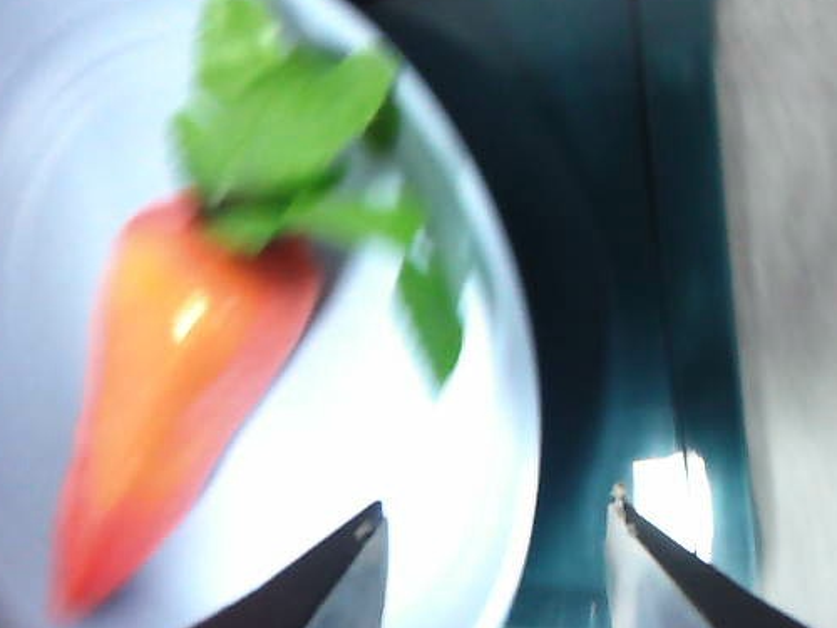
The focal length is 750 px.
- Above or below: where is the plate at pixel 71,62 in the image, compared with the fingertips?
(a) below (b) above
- b
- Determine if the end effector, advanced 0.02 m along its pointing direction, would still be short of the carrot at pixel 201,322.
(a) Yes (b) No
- a
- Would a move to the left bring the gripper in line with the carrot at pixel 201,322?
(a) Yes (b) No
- a
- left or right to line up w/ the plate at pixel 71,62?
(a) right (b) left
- b
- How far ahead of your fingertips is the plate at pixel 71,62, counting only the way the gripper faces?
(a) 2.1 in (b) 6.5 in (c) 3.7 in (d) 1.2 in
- c
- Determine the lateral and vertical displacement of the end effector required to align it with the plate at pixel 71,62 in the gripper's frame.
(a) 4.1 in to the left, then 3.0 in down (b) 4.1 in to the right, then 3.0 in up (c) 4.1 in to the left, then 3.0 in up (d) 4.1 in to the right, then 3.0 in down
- c
